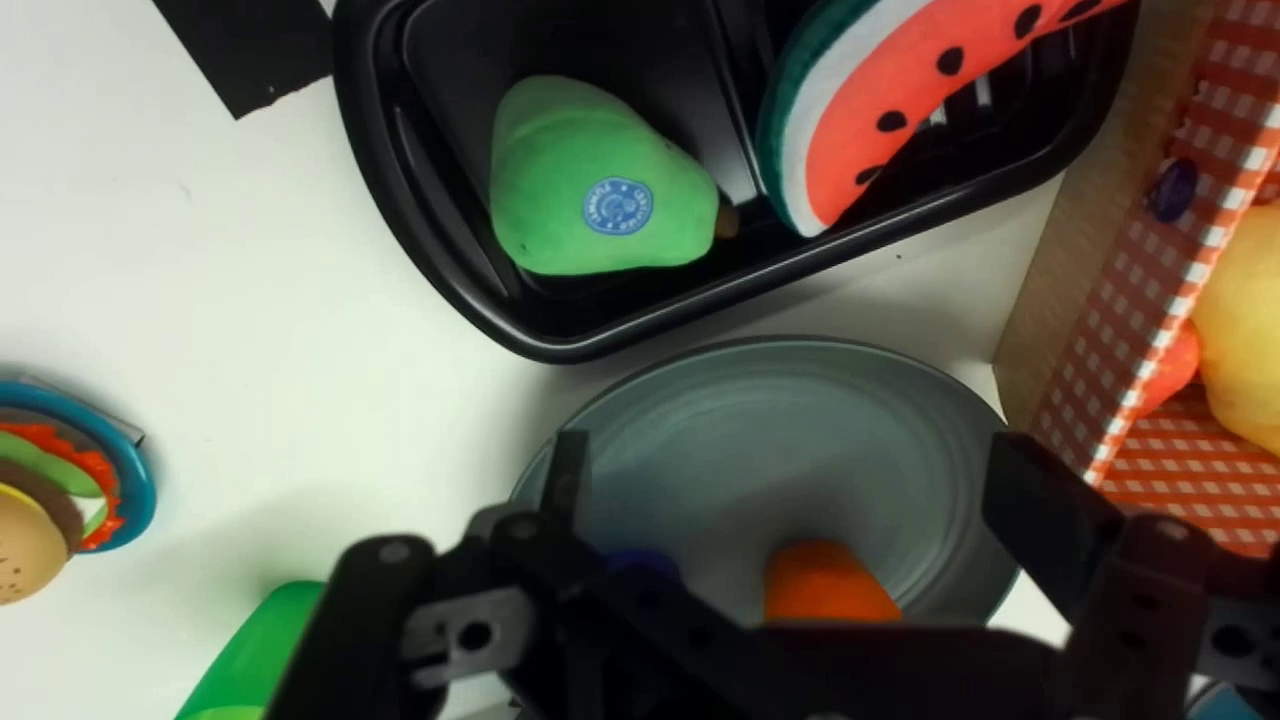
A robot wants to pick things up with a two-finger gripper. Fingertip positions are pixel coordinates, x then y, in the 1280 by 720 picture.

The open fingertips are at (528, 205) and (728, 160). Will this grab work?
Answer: No

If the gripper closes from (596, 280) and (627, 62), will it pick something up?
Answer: Yes

